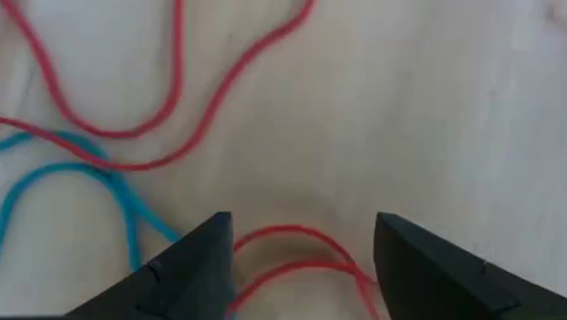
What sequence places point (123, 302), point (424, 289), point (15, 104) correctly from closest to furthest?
point (123, 302) → point (424, 289) → point (15, 104)

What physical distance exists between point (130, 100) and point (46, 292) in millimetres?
59

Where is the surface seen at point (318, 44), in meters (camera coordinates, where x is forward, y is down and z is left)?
(0.115, -0.032, -0.010)

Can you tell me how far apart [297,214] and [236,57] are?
0.047 m

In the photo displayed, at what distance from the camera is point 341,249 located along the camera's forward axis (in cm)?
11.6

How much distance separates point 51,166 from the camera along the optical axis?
113 mm

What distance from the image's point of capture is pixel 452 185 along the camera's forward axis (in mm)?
117

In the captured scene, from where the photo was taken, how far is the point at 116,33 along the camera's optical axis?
4.46 inches

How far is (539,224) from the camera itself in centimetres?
11.8

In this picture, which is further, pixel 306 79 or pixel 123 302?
pixel 306 79

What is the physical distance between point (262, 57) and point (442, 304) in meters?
0.076

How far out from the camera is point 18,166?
0.369 feet

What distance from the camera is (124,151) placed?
113mm

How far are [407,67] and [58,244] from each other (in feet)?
0.360

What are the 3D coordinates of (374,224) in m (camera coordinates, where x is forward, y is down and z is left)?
(0.116, 0.018, -0.026)

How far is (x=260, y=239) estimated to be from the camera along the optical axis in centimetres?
11.5

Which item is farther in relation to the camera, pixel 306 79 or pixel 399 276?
pixel 306 79

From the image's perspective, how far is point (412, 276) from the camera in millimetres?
85

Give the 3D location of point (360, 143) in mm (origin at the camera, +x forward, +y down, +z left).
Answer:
(116, -5, -21)

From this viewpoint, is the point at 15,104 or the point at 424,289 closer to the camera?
the point at 424,289

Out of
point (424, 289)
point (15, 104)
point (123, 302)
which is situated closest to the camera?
point (123, 302)

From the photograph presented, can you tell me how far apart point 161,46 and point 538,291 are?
4.07 inches

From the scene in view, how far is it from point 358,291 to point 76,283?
0.261 feet
